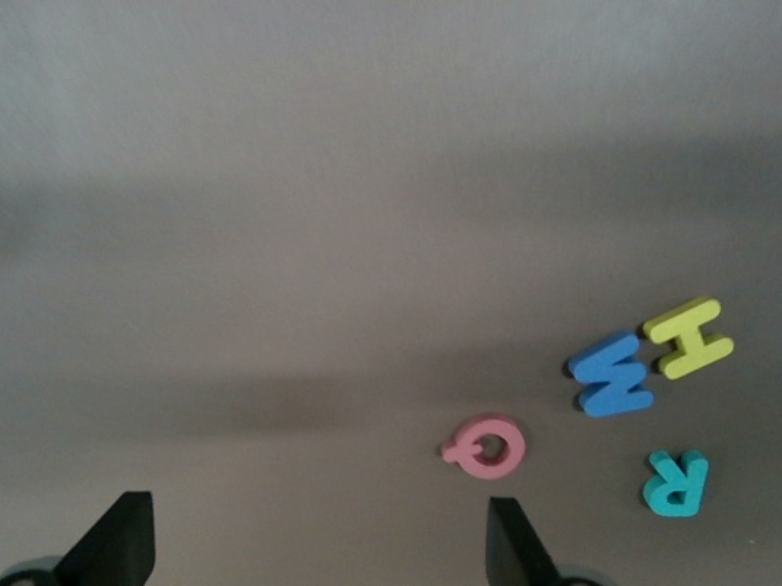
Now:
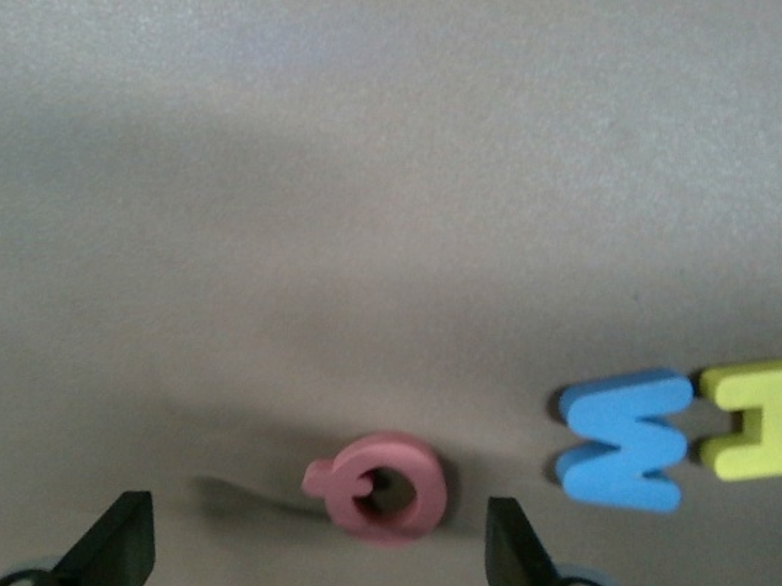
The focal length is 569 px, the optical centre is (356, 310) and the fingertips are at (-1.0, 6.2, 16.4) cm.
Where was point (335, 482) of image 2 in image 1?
[460, 451]
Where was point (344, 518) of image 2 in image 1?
[471, 468]
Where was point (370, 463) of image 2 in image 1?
[476, 434]
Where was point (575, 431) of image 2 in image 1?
[581, 381]
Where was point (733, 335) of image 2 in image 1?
[652, 300]
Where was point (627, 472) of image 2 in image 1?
[619, 393]
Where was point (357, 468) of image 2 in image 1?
[470, 439]
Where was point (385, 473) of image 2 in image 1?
[486, 437]
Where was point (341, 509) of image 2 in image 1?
[468, 464]
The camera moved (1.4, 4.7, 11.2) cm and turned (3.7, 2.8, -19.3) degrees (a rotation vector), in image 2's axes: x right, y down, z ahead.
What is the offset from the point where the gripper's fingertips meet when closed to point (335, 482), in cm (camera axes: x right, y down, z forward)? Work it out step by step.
Match in image 1: (460, 451)
Lens distortion: small
Without the rotation = (460, 451) rotated by (-3.7, -2.8, 19.3) degrees = (375, 512)
Disparity in x = 375 - 335 = 40 px
Pixels from centre = 375 - 356 = 19 px
Depth = (focal length × move right - pixels from centre × move ahead) / disparity = (569 × 1.4 - 19 × 11.2) / 40 = (796.6 - 212.8) / 40 = 583.8 / 40 = 14.6 cm
Right of the camera = (x - centre x) × depth / focal length = (335 - 356) × 14.6 / 569 = -0.5 cm
Down from the camera = (y - centre y) × depth / focal length = (482 - 310) × 14.6 / 569 = 4.4 cm
From the fingertips = (right, down, depth) - fingertips = (-0.5, 4.4, 14.6) - (-1.0, 6.2, 16.4) = (0.5, -1.8, -1.8) cm
Between the fingers? no
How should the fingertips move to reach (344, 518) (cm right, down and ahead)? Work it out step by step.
Match in image 1: (471, 468)
Lens distortion: small
Without the rotation = (471, 468) rotated by (-3.7, -2.8, 19.3) degrees = (379, 532)
Disparity in x = 379 - 344 = 35 px
Pixels from centre = 379 - 356 = 23 px
Depth = (focal length × move right - pixels from centre × move ahead) / disparity = (569 × 1.4 - 23 × 11.2) / 35 = (796.6 - 257.6) / 35 = 539 / 35 = 15.4 cm
Right of the camera = (x - centre x) × depth / focal length = (344 - 356) × 15.4 / 569 = -0.3 cm
Down from the camera = (y - centre y) × depth / focal length = (518 - 310) × 15.4 / 569 = 5.6 cm
From the fingertips = (right, down, depth) - fingertips = (-0.3, 5.6, 15.4) - (-1.0, 6.2, 16.4) = (0.7, -0.6, -1.0) cm
Between the fingers? yes
